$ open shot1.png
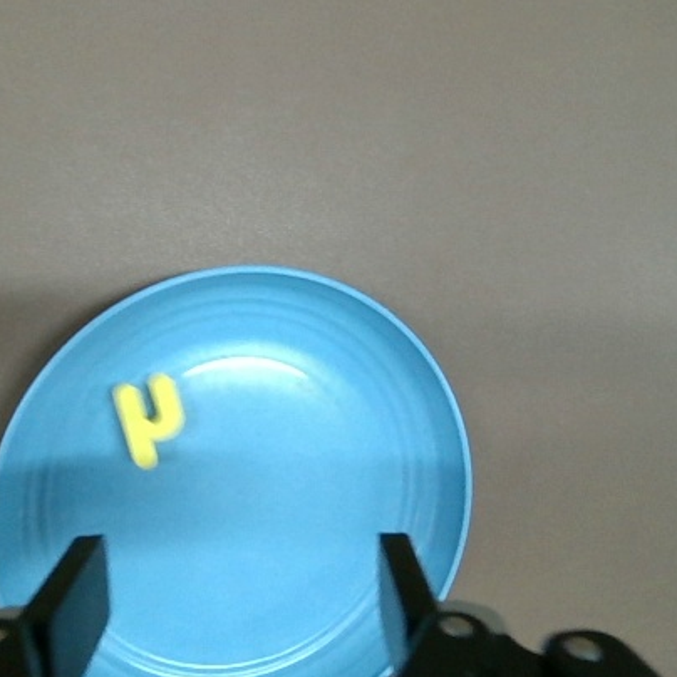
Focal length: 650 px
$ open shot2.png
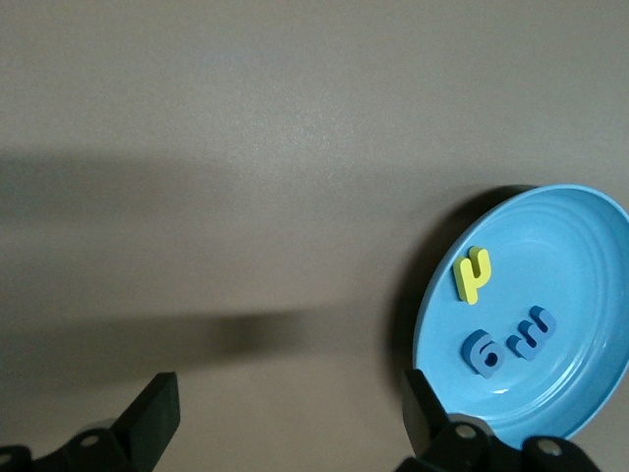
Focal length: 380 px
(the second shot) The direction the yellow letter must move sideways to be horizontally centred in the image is left.
